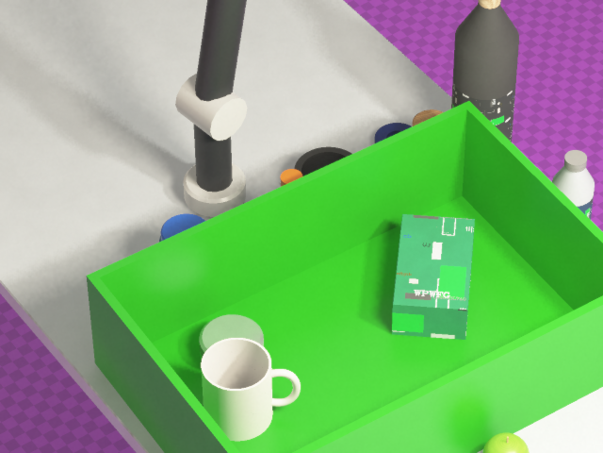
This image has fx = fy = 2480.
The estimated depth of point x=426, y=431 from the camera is 3.08 metres.
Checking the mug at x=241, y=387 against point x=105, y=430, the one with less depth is the mug at x=241, y=387.
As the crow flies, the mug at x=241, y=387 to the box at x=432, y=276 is 0.30 metres.
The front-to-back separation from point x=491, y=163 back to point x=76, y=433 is 0.65 metres.
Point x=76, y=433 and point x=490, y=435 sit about 1.05 metres from each other.
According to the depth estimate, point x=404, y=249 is 3.34 metres from the camera.
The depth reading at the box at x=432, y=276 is 3.31 metres.
